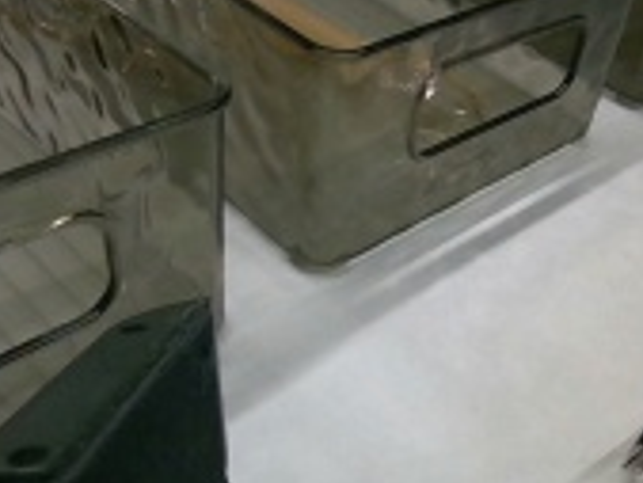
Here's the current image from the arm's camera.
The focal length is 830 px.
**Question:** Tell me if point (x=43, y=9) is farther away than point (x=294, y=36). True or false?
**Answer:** True.

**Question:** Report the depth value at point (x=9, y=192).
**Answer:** 16.4 centimeters.

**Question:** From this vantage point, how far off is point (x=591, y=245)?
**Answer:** 28.1 centimeters.

